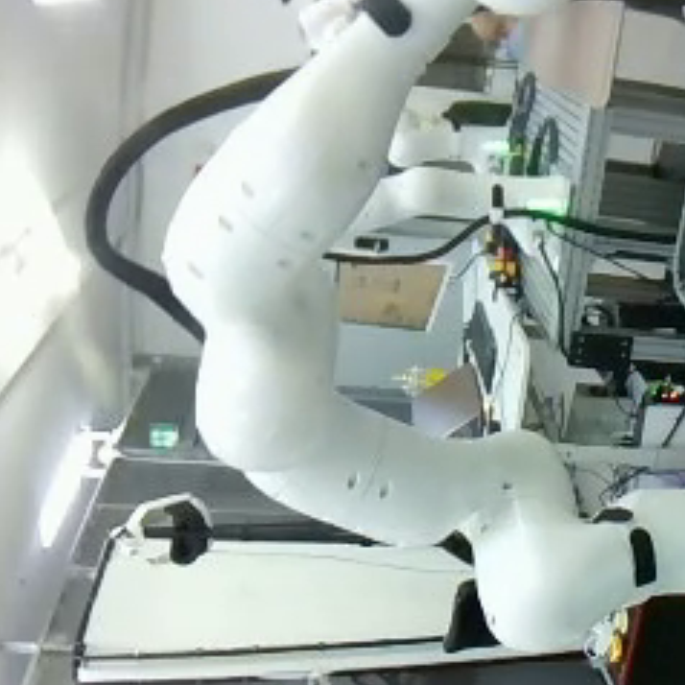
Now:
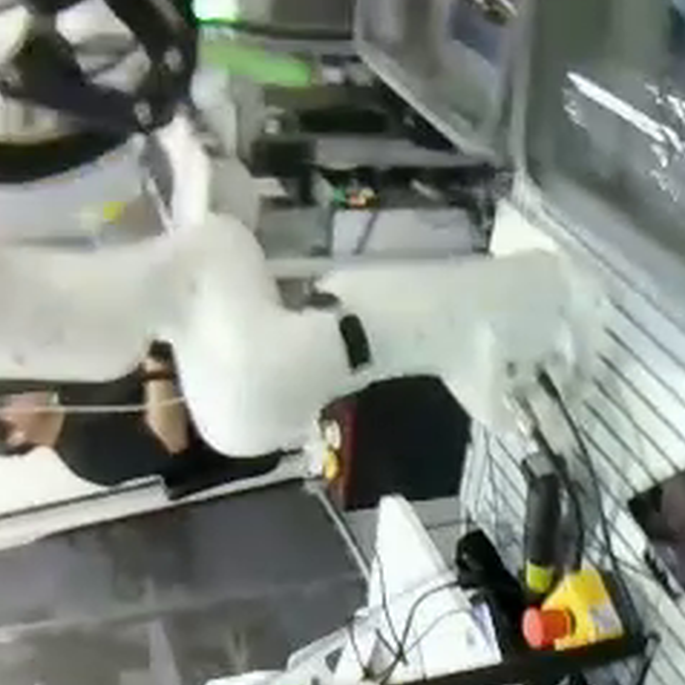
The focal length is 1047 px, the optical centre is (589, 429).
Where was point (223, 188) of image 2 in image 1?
[541, 375]
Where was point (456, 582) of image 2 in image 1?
out of view
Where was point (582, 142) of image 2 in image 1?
out of view
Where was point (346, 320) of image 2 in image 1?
[637, 534]
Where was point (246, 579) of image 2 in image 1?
out of view
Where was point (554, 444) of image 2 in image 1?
out of view
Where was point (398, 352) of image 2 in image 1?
out of view
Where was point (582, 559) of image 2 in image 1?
out of view
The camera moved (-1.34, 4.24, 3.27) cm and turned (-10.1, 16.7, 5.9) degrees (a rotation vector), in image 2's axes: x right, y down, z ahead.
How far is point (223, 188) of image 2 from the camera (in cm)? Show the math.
Same point in image 1: (541, 375)
Lens distortion: too large to triangulate
Estimated depth ≈ 229.4 cm
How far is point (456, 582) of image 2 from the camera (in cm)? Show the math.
Same point in image 1: out of view, so can't triangulate
Estimated depth ≈ 117.7 cm
